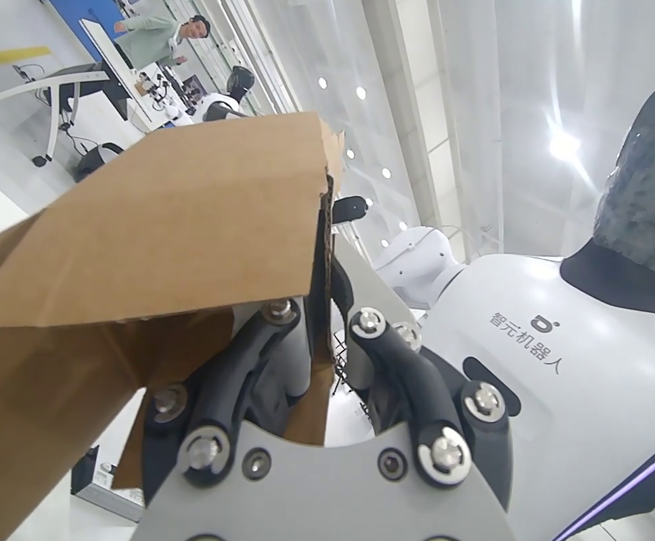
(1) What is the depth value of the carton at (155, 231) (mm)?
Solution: Somewhere near 98 millimeters.
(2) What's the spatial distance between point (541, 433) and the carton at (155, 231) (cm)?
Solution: That's roughly 37.5 centimeters.
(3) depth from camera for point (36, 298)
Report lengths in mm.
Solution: The camera is 84 millimeters from point (36, 298).
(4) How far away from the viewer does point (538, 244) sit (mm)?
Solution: 5047 millimeters from the camera.
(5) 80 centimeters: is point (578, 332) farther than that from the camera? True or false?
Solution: False.
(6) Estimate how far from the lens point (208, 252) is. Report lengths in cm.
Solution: About 9.0 centimeters.
